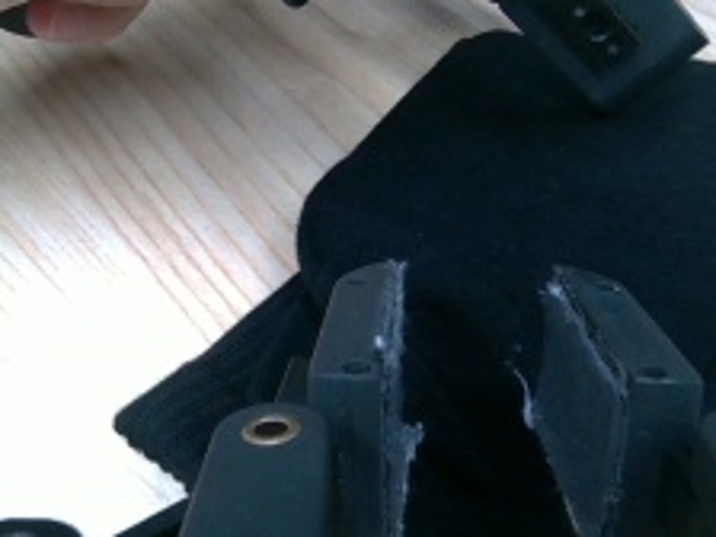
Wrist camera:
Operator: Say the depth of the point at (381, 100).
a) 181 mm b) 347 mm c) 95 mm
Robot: a)
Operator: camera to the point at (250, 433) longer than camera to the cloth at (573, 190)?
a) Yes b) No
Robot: b)
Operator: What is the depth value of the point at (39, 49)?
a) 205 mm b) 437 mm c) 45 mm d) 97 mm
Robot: a)
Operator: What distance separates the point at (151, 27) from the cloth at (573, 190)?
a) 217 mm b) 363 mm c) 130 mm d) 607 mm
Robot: c)
